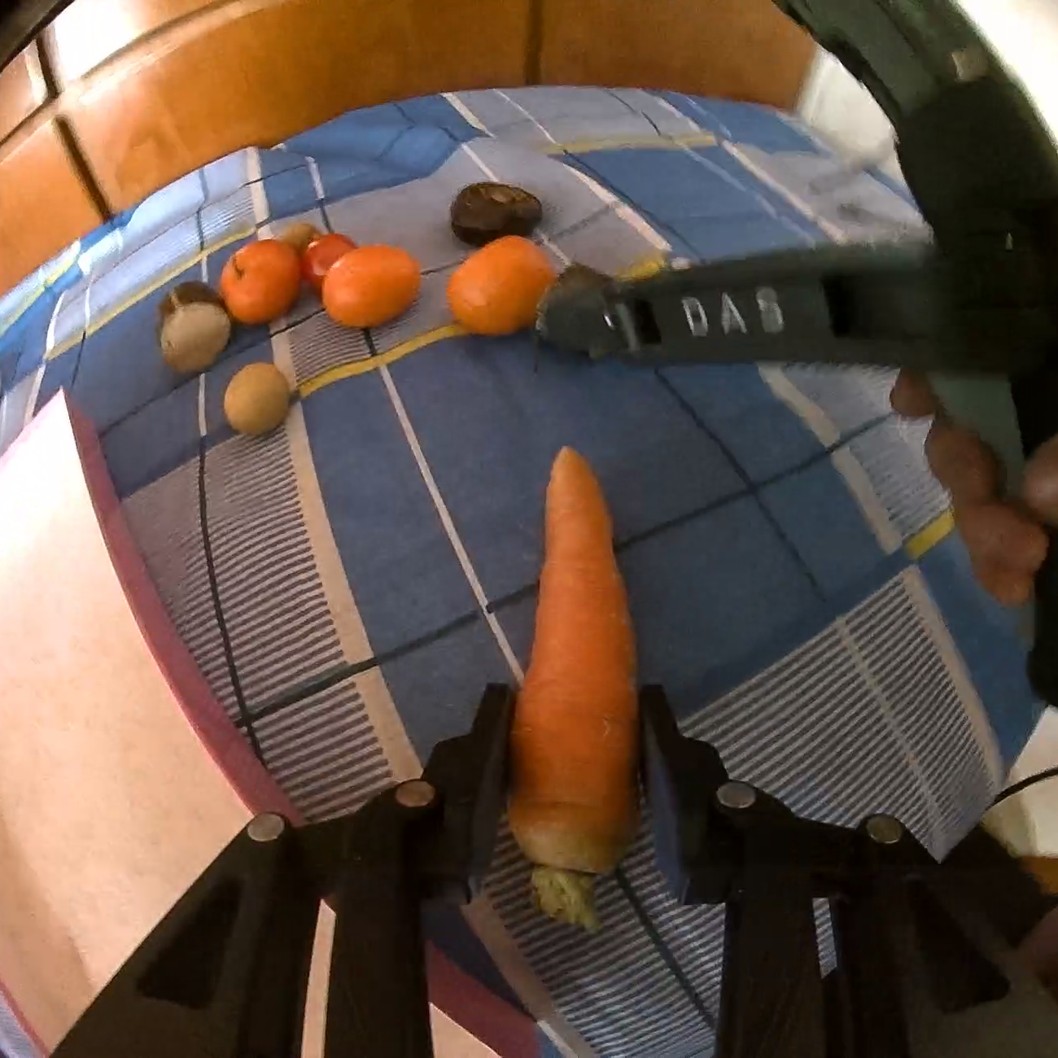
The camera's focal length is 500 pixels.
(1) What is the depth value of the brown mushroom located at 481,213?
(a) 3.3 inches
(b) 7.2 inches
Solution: b
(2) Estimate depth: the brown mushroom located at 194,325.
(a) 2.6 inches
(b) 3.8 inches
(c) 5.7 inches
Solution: c
